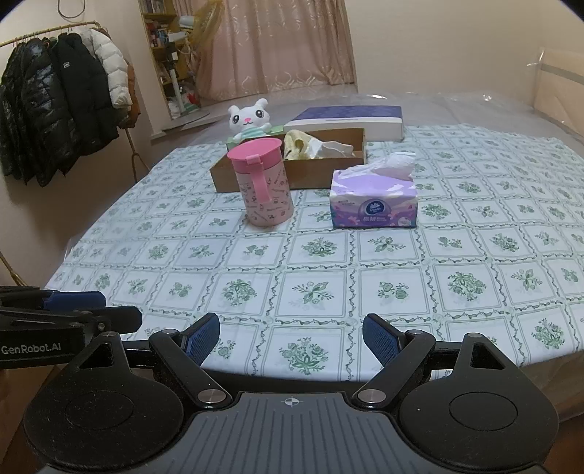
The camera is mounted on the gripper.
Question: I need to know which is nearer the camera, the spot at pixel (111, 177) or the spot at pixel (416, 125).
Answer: spot at pixel (416, 125)

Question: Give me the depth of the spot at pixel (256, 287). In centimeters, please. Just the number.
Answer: 37

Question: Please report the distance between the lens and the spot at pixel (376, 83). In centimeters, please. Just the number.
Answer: 130

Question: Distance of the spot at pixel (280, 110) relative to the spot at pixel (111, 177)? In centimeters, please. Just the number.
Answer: 114

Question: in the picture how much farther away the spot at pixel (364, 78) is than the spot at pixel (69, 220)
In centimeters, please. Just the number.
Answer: 17

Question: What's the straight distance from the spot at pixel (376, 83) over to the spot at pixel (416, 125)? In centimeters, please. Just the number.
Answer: 75

